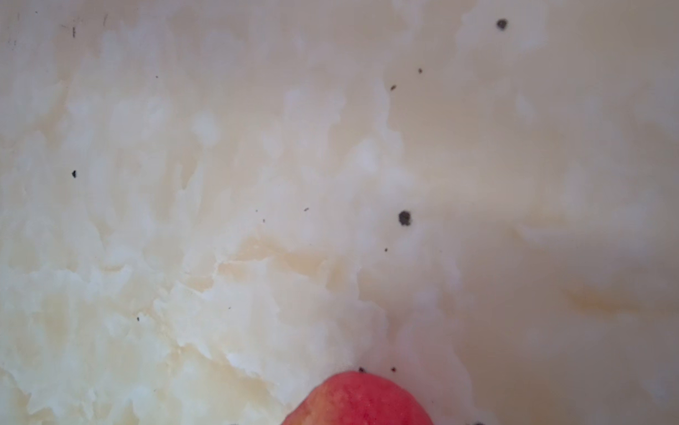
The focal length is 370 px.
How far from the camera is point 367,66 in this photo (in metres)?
0.14

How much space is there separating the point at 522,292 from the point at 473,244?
0.75 inches

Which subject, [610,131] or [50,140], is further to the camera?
[50,140]

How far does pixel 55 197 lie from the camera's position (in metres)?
0.21

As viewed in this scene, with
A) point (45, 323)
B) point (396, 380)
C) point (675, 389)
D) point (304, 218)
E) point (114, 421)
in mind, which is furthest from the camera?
point (45, 323)

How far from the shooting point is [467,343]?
113mm

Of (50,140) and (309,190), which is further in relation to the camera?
(50,140)

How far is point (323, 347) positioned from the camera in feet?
0.44

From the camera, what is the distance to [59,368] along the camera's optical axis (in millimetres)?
197

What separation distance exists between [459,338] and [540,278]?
2.9cm

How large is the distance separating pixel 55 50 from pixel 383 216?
21.9 centimetres

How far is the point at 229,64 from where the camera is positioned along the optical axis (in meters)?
0.17

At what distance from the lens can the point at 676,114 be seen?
0.10 metres

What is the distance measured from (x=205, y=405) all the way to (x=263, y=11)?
0.15 m

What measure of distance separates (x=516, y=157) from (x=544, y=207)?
16 mm

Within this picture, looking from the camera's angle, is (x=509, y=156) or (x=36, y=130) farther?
(x=36, y=130)

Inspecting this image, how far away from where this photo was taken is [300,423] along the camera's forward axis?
8.9 centimetres

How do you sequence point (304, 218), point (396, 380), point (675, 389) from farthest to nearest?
point (304, 218) > point (396, 380) > point (675, 389)

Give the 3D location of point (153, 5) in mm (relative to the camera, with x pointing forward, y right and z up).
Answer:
(190, -90, 94)

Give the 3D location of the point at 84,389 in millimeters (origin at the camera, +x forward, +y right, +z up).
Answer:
(187, -127, -83)

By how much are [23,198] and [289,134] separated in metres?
0.18

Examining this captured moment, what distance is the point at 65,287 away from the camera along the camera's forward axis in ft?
0.66

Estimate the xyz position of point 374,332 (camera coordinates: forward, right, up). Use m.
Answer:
(0.126, 0.012, -0.039)
